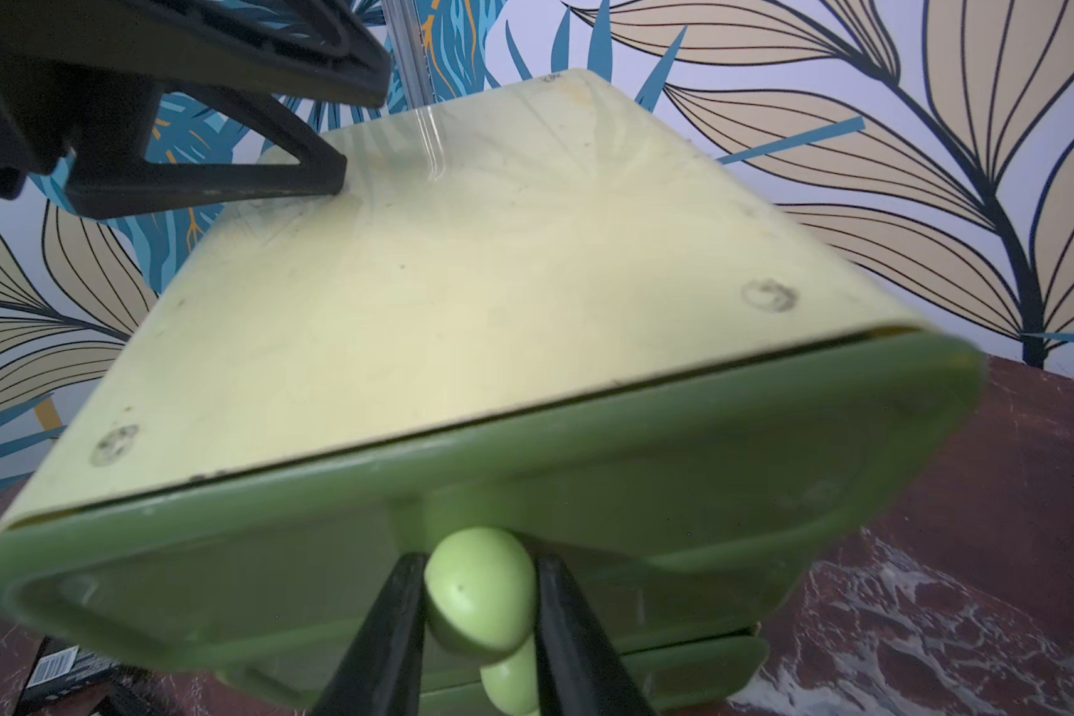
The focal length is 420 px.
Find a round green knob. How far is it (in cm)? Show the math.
Pixel: (480, 576)
Edge pixels: (428, 600), (536, 590)
Size in pixels = √((536 − 428)² + (600 − 590)²) = 108 px
Actual size ≈ 2.1 cm
Distance = focal length × actual size / size in pixels = 420 × 2.1 / 108 = 8.2 cm
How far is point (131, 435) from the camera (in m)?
0.088
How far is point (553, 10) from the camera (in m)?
0.444
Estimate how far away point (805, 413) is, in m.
0.073
